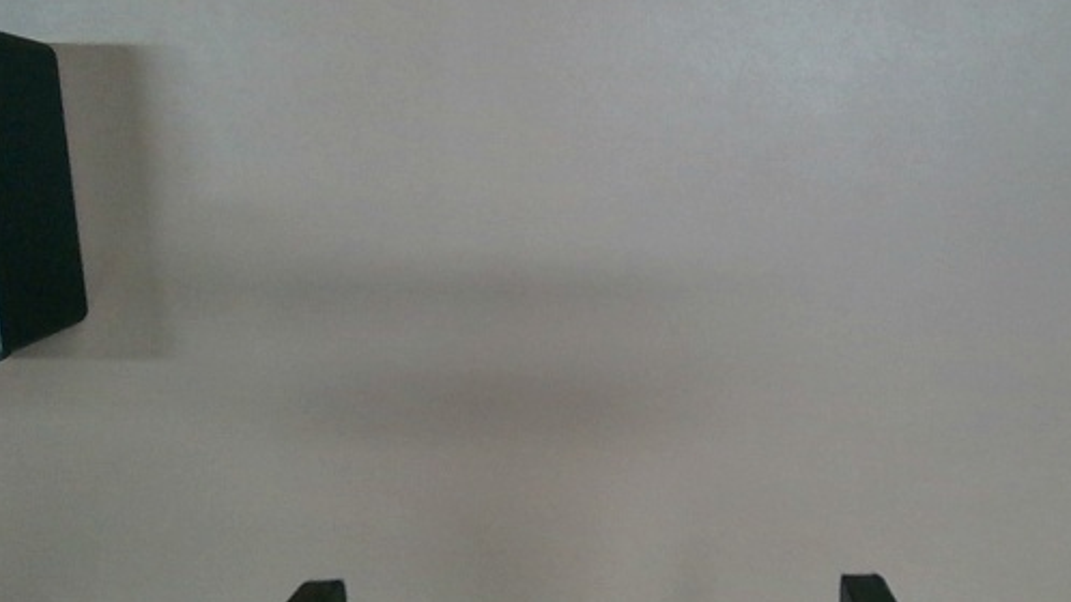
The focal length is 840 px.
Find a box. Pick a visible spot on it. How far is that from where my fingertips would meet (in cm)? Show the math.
Where the fingertips would meet: at (595, 592), depth ≈ 16.4 cm
Box: at (11, 201), depth ≈ 58.6 cm
Ahead = object depth - fingertip depth = 58.6 - 16.4 = 42.2 cm
Right of the fingertips ≈ -44.4 cm
Down from the fingertips ≈ -12.3 cm
Straight-line distance = √(ahead² + right² + down²) = √(42.2² + (-44.4)² + (-12.3)²) = 62.5 cm
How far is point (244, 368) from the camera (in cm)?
68.3
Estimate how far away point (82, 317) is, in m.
0.671
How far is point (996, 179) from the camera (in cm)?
62.7
